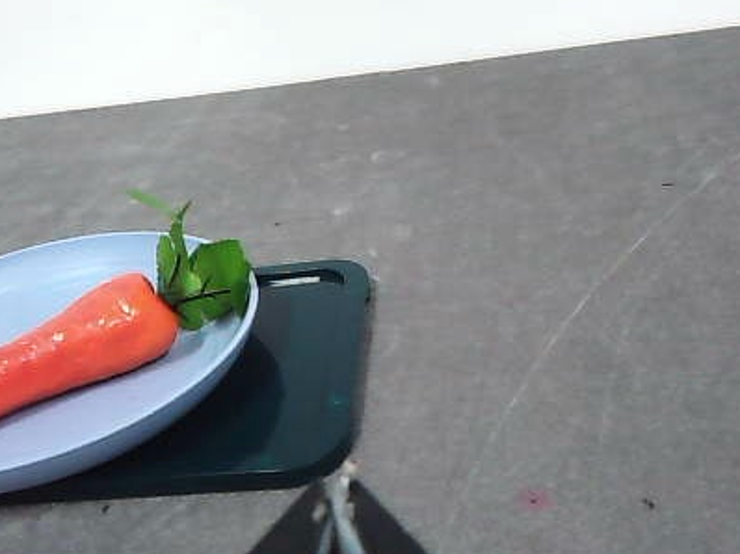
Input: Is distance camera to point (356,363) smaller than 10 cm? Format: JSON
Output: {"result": false}
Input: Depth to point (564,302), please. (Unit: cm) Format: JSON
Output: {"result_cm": 39.3}
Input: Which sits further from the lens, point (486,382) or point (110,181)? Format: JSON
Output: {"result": "point (110,181)"}
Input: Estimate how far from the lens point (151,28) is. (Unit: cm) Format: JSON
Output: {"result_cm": 74.7}
